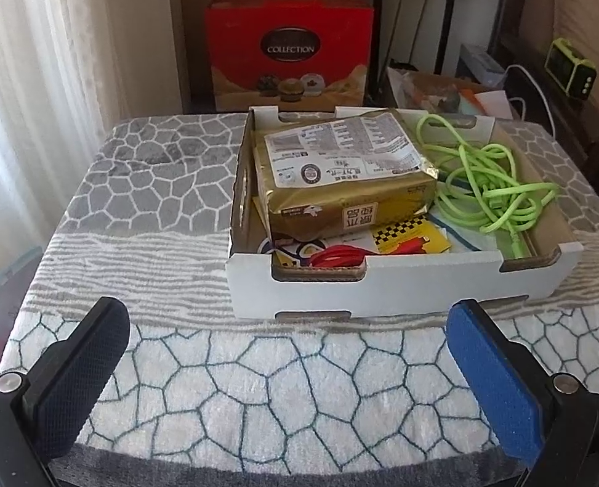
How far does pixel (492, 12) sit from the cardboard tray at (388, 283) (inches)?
48.0 inches
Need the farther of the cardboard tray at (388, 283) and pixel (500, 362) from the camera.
the cardboard tray at (388, 283)
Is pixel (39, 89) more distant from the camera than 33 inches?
no
